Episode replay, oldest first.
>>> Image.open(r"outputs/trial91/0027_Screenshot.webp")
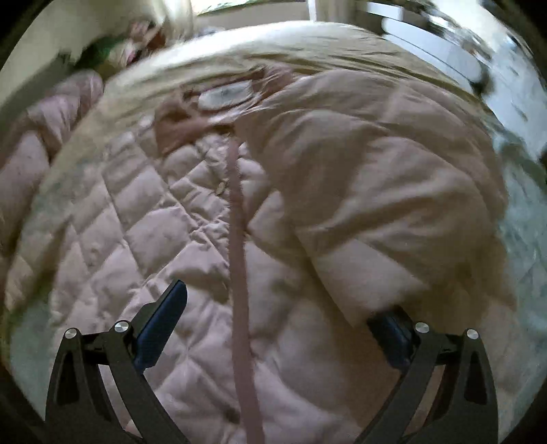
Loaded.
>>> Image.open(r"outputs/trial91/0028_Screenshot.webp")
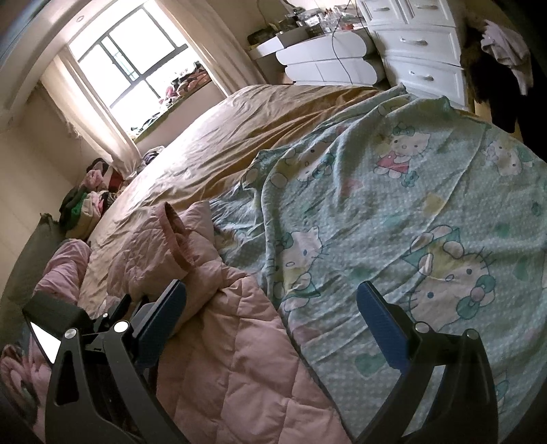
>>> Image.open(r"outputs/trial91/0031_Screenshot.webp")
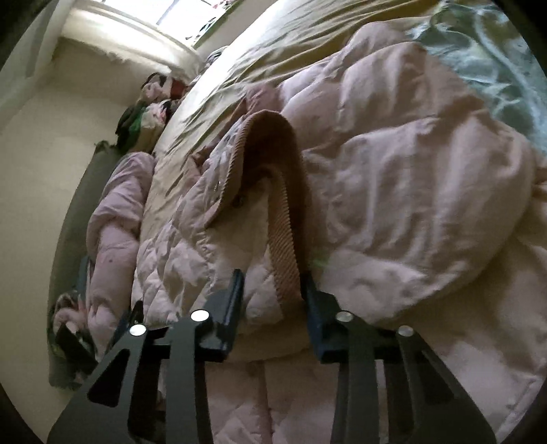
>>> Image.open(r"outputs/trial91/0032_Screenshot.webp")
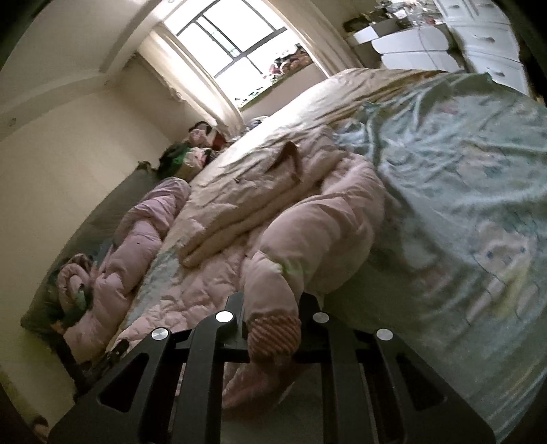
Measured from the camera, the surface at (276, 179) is 16in away.
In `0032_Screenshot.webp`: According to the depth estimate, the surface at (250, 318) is 3in from the camera.
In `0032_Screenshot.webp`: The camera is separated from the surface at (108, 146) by 73in.
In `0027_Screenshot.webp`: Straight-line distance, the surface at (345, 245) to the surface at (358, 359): 3in.
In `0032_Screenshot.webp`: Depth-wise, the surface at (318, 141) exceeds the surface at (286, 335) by 14in.
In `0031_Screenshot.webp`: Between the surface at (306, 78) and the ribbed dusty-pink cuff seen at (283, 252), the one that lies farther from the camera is the surface at (306, 78).
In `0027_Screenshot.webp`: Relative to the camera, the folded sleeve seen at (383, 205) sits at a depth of 4in.
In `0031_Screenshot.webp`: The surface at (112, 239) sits 29in from the camera.
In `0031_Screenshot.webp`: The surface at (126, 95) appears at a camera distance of 71in.
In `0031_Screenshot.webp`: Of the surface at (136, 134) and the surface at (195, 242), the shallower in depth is the surface at (195, 242).
